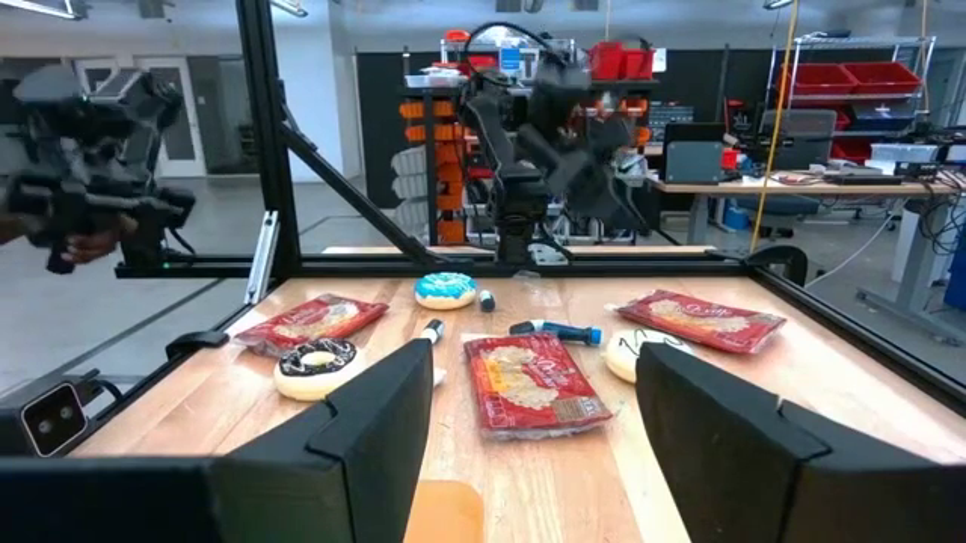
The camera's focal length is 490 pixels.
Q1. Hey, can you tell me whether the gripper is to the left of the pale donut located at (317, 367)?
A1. nope

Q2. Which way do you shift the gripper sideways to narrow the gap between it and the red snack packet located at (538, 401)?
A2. right

